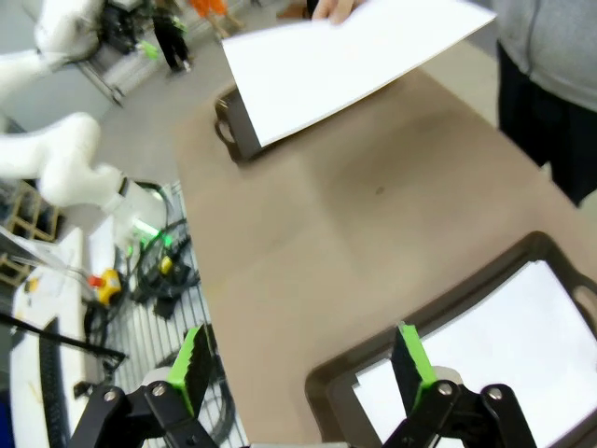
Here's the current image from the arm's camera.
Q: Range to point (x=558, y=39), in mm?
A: 312 millimeters
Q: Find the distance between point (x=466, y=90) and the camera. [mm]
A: 1523 millimeters
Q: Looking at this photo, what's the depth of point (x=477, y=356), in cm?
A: 36.5 centimeters
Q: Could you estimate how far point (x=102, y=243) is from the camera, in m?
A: 1.042 meters
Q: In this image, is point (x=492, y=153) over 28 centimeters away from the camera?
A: yes
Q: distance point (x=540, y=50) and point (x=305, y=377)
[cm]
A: 60.1 centimeters
